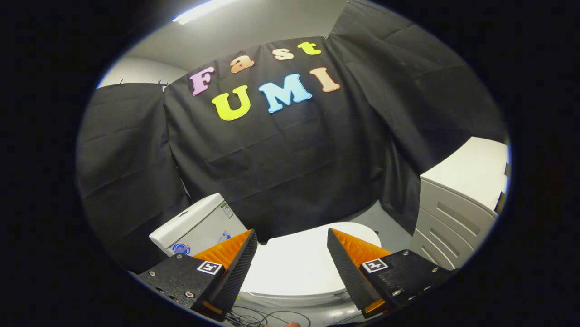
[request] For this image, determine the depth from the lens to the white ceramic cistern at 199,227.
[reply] The white ceramic cistern at 199,227 sits about 35.6 centimeters away.
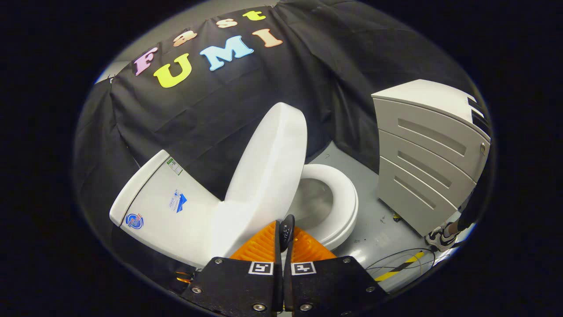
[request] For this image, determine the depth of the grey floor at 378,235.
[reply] The grey floor at 378,235 sits about 50.4 centimeters away.
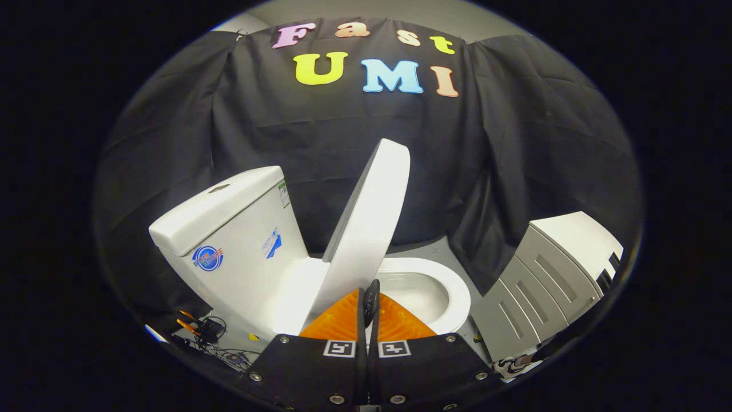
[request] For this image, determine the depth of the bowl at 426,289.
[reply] The bowl at 426,289 sits about 51.1 centimeters away.
